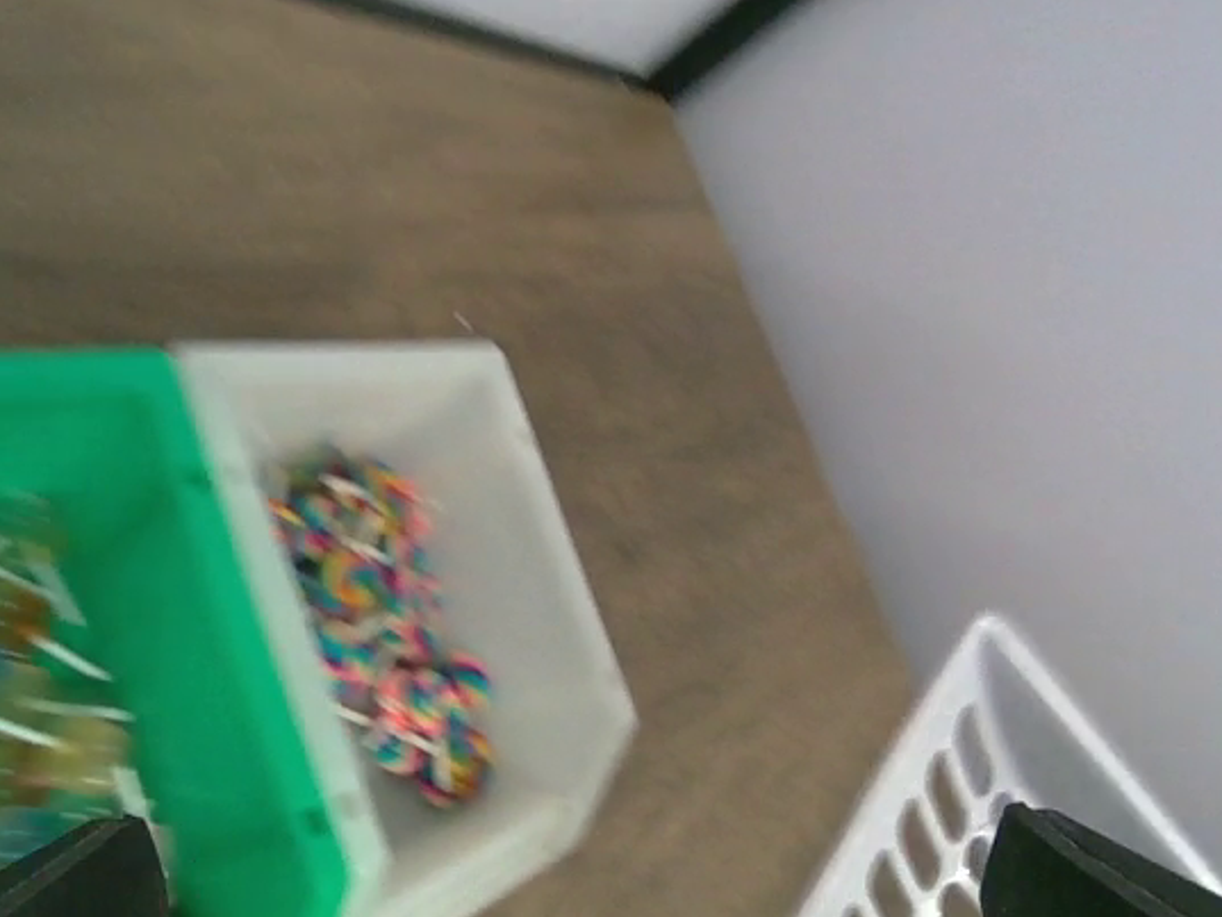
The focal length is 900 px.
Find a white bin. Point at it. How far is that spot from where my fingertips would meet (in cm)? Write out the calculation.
Where the fingertips would meet: at (574, 867), depth ≈ 9.5 cm
White bin: at (435, 408), depth ≈ 32.2 cm
Ahead = object depth - fingertip depth = 32.2 - 9.5 = 22.7 cm
Right of the fingertips ≈ -4.9 cm
Down from the fingertips ≈ -8.3 cm
Total distance = √(ahead² + right² + down²) = √(22.7² + (-4.9)² + (-8.3)²) = 24.7 cm
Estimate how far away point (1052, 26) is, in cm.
55.5
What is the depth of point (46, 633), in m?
0.250
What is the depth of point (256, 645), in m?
0.217
